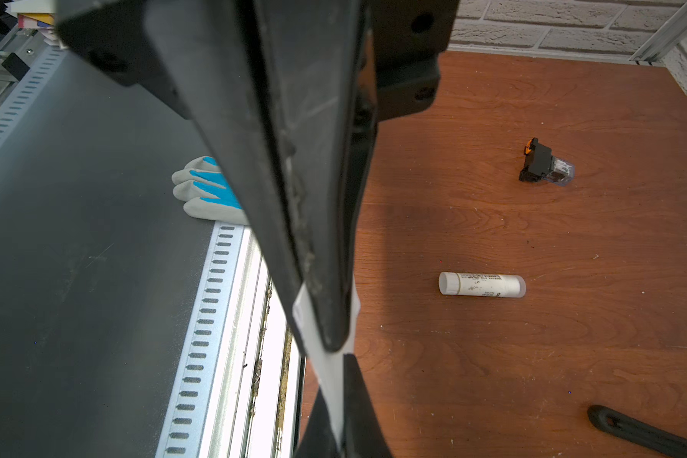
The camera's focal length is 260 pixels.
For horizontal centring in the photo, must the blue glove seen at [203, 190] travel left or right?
right
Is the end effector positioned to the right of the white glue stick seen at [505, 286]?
No
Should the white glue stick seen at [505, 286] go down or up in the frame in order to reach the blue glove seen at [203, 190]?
up
